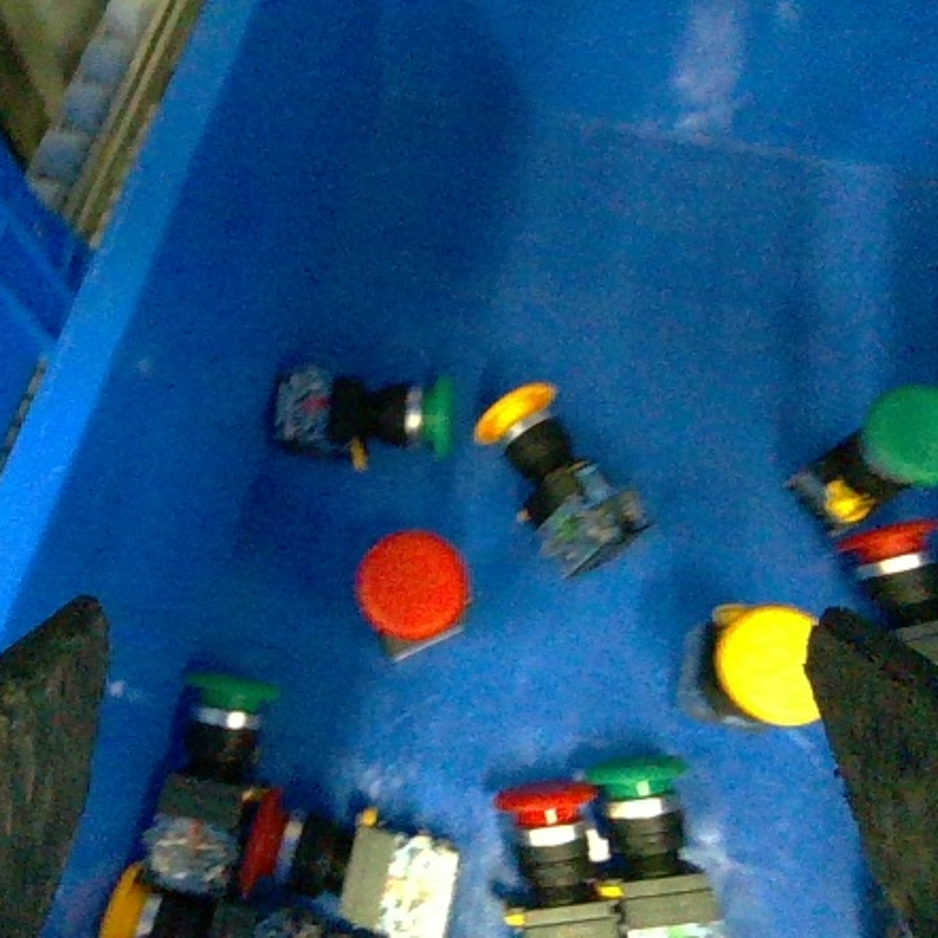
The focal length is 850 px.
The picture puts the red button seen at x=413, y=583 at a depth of 0.294 m.
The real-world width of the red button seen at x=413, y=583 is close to 0.040 m.
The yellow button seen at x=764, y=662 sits 0.286 m from the camera.
